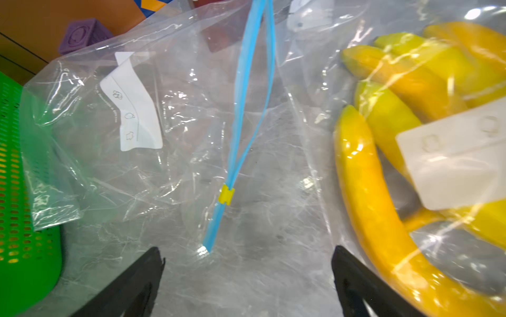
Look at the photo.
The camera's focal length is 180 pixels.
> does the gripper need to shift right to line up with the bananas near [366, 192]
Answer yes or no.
Yes.
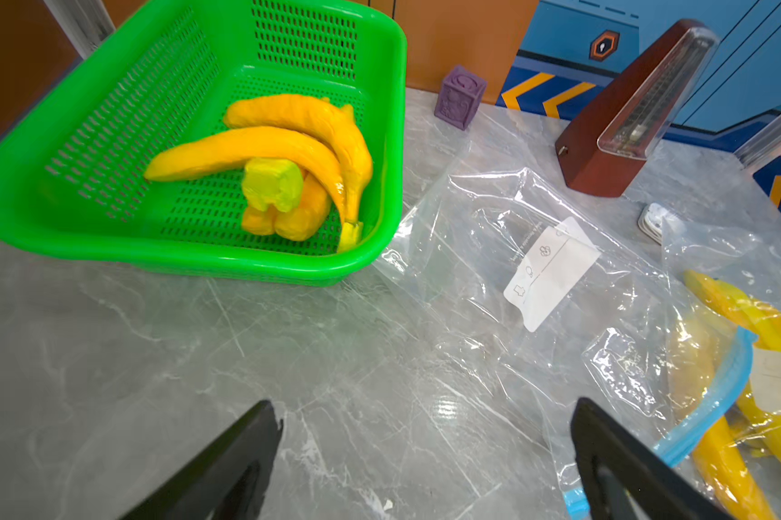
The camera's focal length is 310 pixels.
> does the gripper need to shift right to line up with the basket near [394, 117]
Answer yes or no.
No.
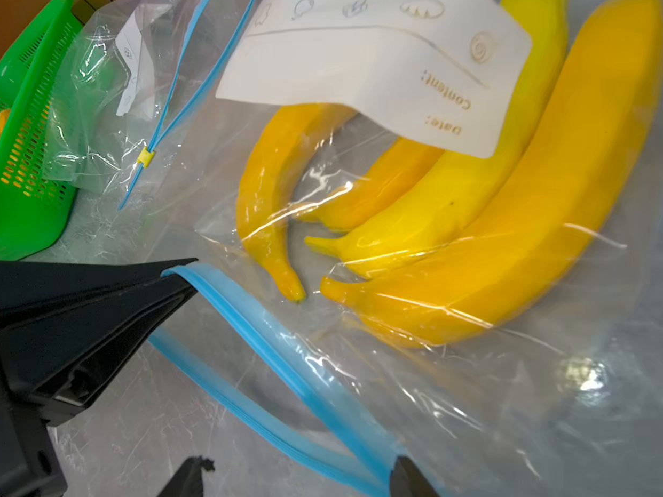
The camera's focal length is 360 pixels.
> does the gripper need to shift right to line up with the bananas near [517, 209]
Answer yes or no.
Yes.
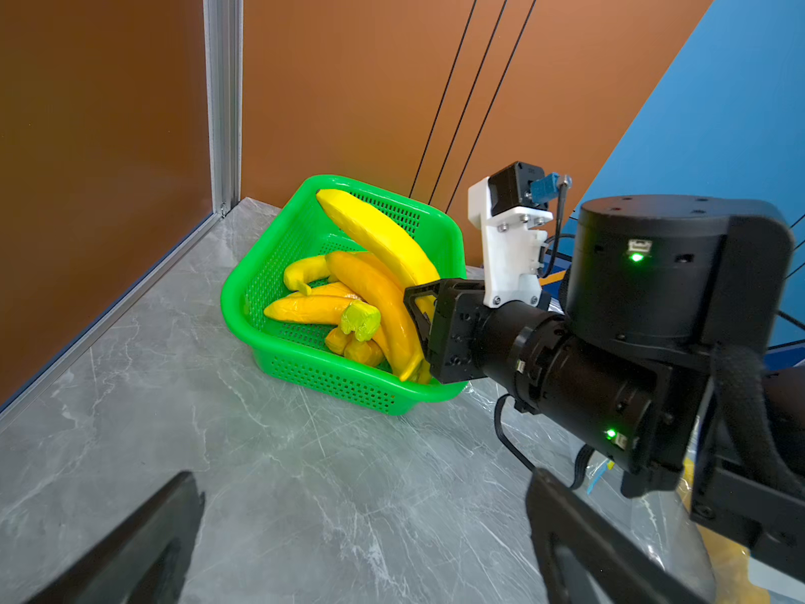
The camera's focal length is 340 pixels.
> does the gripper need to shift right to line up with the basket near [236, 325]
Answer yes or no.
No.
